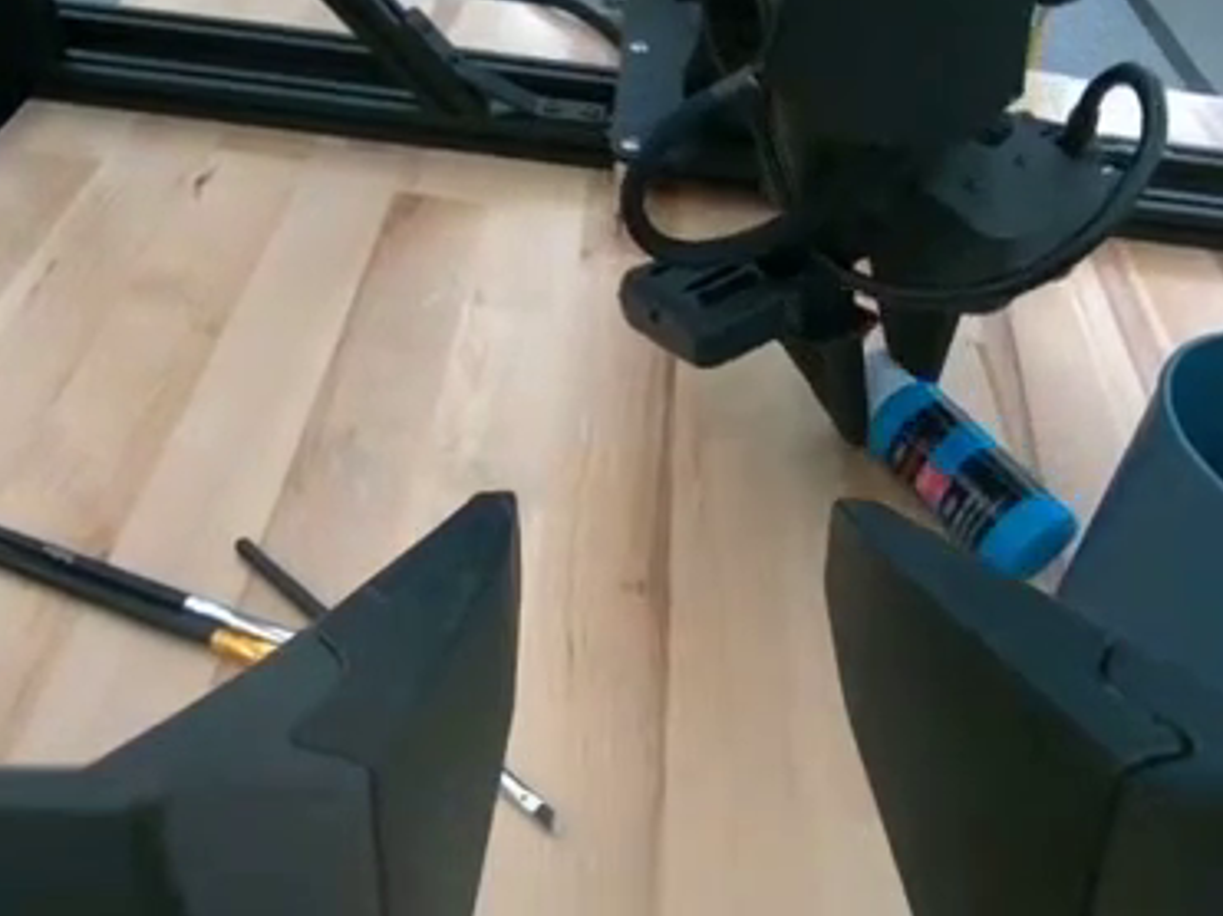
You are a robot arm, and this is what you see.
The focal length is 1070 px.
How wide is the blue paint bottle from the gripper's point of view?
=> 3.1 cm.
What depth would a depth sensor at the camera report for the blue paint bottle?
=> 35.3 cm.
